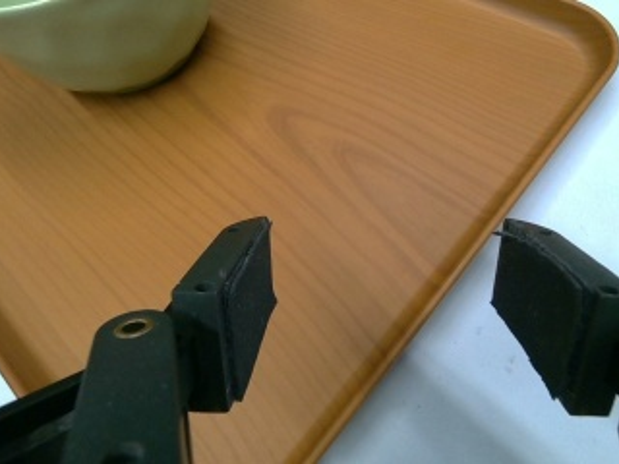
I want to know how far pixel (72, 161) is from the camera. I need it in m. 0.208 m
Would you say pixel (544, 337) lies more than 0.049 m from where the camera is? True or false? true
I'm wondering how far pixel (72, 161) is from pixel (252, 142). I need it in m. 0.088 m
